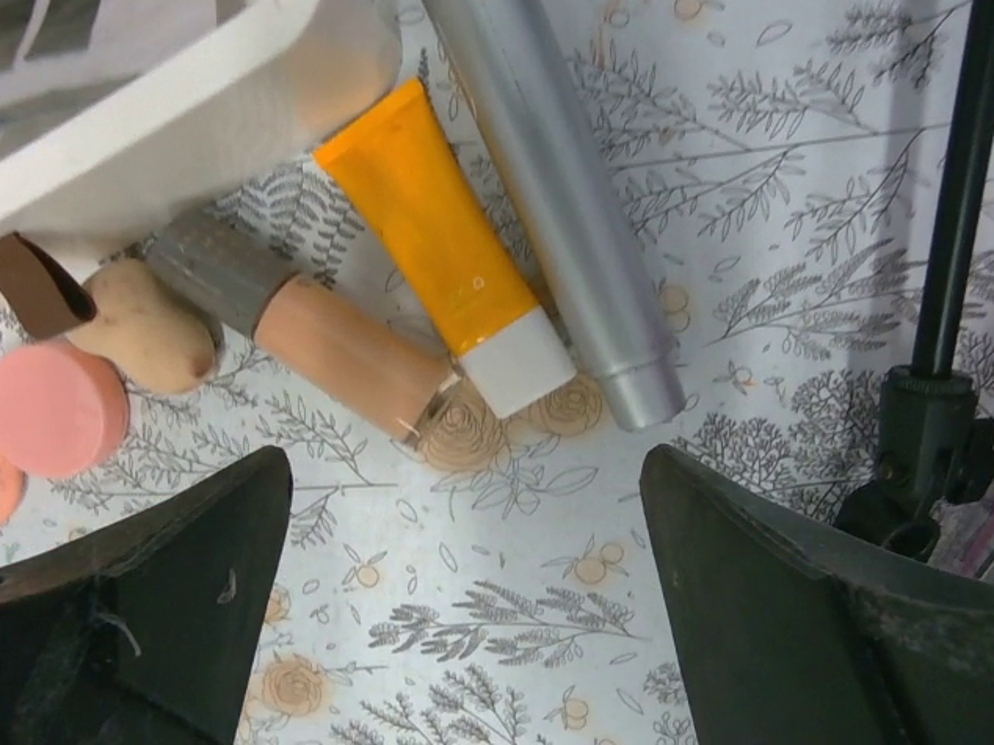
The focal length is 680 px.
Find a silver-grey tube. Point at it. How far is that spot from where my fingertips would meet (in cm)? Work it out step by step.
Where the fingertips would meet: pixel (465, 460), depth ≈ 14.9 cm
Silver-grey tube: pixel (493, 24), depth ≈ 20.3 cm
Ahead = object depth − fingertip depth = 20.3 − 14.9 = 5.4 cm
Right of the fingertips ≈ 0.8 cm
Down from the fingertips ≈ -12.4 cm
Straight-line distance = √(ahead² + right² + down²) = √(5.4² + 0.8² + (-12.4)²) = 13.5 cm
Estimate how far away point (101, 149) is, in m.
0.18
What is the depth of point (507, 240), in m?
0.24
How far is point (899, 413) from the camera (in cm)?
19.7
